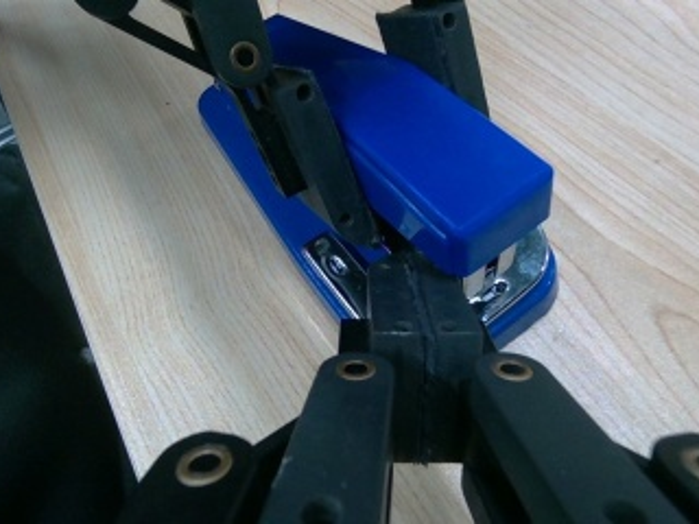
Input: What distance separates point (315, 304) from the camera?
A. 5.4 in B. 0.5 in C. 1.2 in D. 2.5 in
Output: A
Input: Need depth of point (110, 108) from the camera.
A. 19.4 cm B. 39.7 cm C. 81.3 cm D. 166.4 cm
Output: A
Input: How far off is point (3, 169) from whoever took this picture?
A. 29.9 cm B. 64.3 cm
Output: A
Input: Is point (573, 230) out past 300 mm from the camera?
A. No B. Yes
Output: A
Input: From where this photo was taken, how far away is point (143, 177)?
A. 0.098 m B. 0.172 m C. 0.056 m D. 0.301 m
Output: B
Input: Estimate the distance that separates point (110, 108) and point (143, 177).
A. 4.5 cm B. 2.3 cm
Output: A
